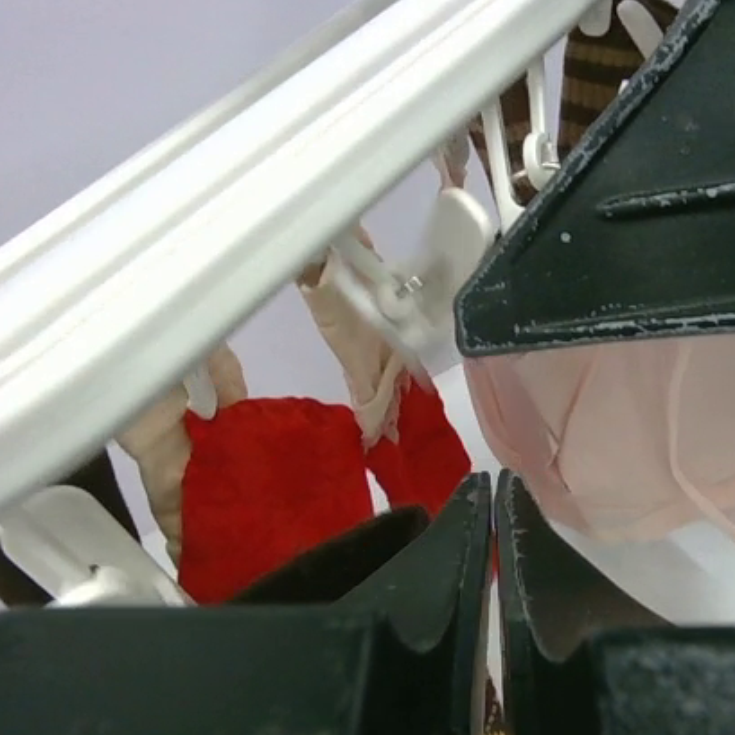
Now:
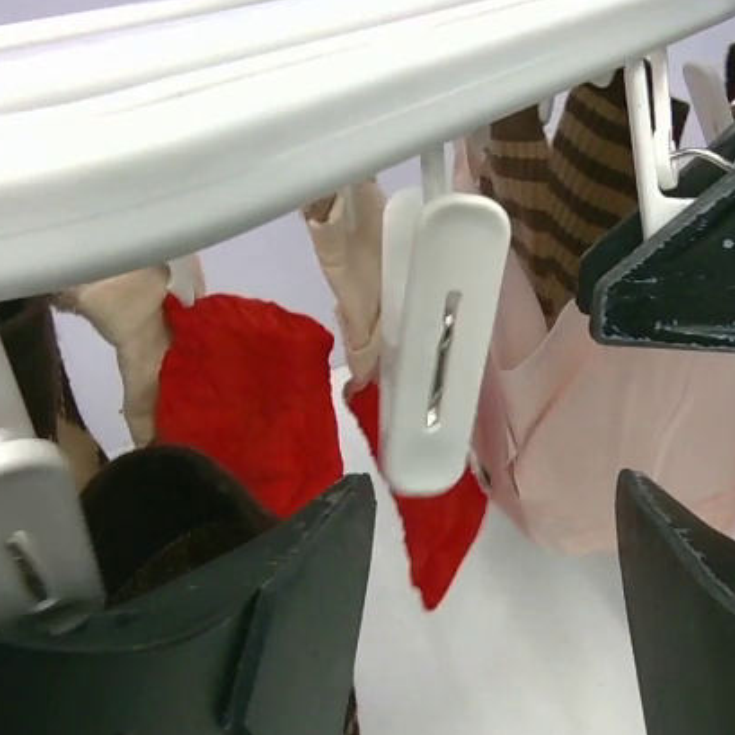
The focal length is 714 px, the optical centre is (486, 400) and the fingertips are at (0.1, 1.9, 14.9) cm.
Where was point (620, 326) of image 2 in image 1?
[482, 335]
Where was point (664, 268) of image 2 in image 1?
[509, 272]
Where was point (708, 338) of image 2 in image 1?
[568, 333]
